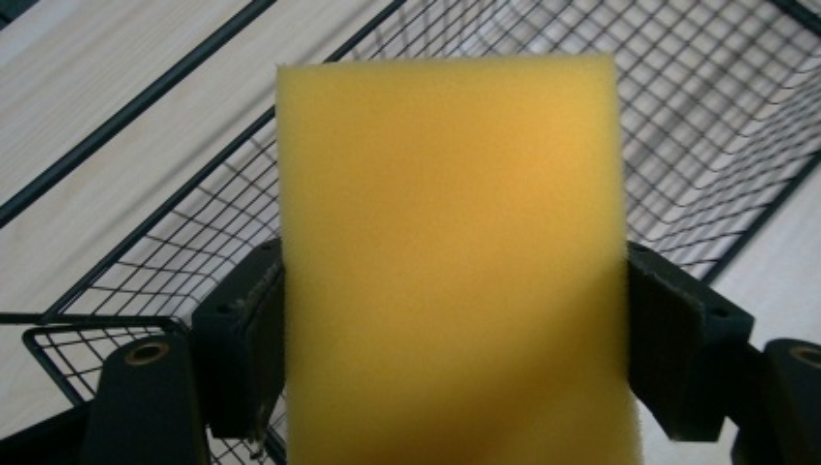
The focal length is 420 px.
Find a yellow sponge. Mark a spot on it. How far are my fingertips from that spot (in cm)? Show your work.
Where the fingertips would meet: pixel (446, 260), depth ≈ 11.4 cm
Yellow sponge: pixel (450, 262), depth ≈ 7.7 cm
Forward = object depth − fingertip depth = 7.7 − 11.4 = -3.7 cm
Right of the fingertips ≈ -0.2 cm
Down from the fingertips ≈ -0.2 cm
Total distance = √(forward² + right² + down²) = √((-3.7)² + (-0.2)² + (-0.2)²) = 3.7 cm
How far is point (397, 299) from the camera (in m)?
0.077
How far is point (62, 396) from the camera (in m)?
0.212
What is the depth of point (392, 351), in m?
0.077
